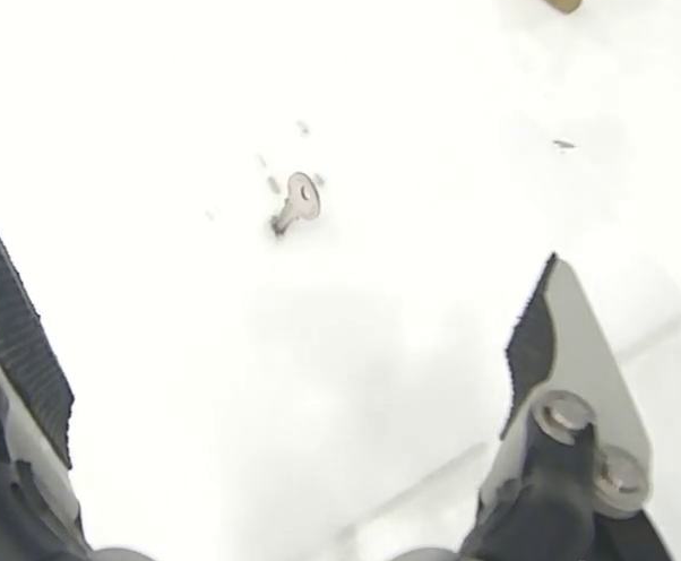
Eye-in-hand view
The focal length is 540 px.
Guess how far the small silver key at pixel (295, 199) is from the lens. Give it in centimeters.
23.0 cm
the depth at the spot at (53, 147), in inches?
10.2 in
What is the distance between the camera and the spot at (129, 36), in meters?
0.263 m
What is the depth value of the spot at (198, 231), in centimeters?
23.6 cm
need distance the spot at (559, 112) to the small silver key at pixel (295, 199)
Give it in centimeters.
11.3 cm
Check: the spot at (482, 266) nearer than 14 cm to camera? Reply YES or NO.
NO
